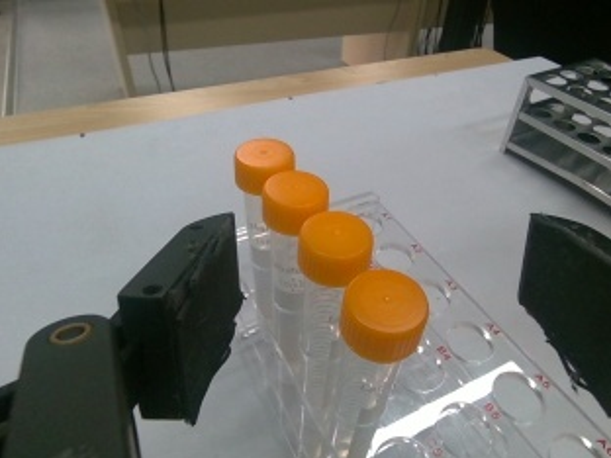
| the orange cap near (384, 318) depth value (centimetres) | 9.8 |
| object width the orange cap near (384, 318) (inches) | 0.7 |
